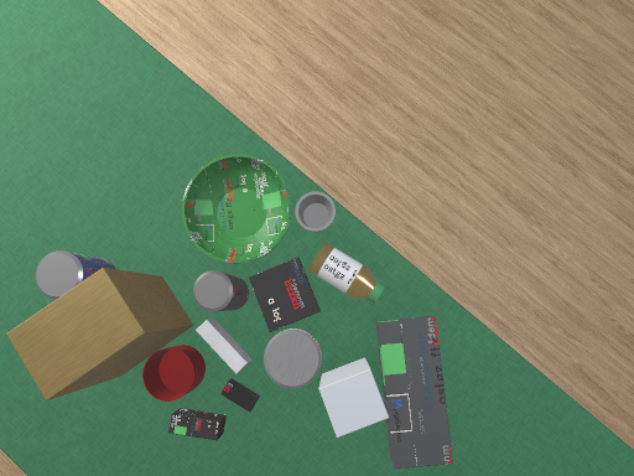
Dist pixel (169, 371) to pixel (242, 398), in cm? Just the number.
12.5
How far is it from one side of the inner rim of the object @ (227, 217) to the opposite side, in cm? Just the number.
15.6
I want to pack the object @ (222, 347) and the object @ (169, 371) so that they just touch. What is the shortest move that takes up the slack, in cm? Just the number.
2.8
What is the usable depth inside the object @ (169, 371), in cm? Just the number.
6.3
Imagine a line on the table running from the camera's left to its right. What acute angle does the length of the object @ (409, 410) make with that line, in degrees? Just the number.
85
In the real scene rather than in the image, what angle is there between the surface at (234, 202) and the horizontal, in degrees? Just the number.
0
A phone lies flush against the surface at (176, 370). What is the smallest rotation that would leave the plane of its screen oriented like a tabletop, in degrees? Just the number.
0
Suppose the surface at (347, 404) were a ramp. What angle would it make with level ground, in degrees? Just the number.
0
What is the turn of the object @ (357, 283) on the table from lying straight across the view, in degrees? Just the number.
32
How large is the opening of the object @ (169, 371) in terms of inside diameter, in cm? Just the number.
7.1
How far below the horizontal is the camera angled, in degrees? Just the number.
83
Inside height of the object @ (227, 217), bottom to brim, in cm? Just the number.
4.5
